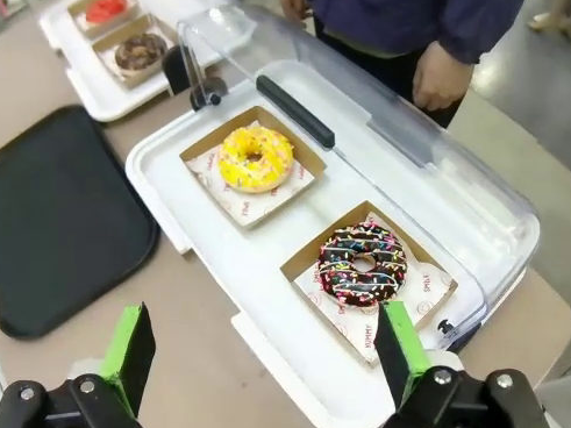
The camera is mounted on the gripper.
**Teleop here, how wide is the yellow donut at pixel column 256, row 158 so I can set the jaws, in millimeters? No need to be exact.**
To fit around the yellow donut at pixel column 256, row 158, the fingers should spread 90 mm.

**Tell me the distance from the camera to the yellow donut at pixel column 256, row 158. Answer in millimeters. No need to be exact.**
Seen from the camera, the yellow donut at pixel column 256, row 158 lies at a depth of 538 mm.

